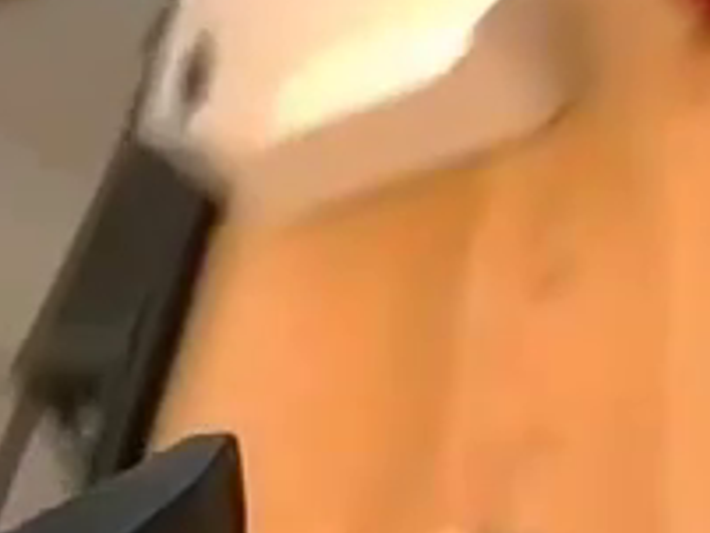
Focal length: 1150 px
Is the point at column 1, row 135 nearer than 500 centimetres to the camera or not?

yes

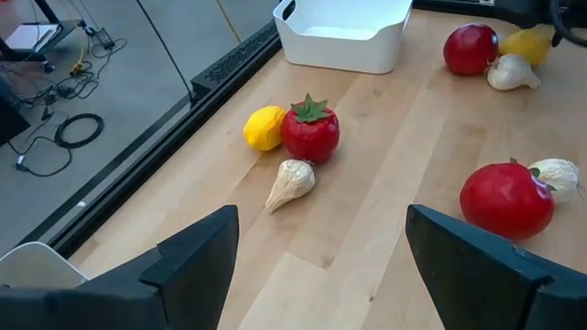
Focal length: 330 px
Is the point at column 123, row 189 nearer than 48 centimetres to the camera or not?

yes

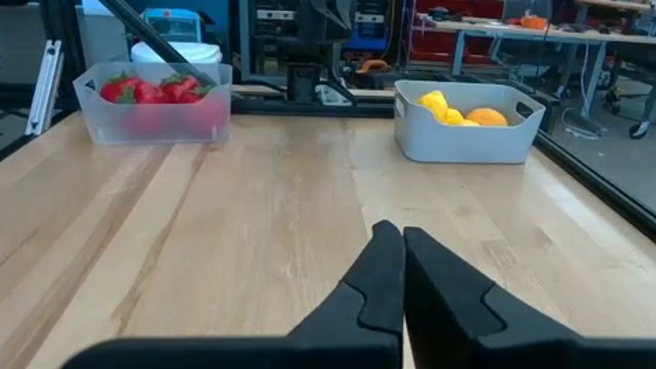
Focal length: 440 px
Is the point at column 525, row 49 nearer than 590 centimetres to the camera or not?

yes

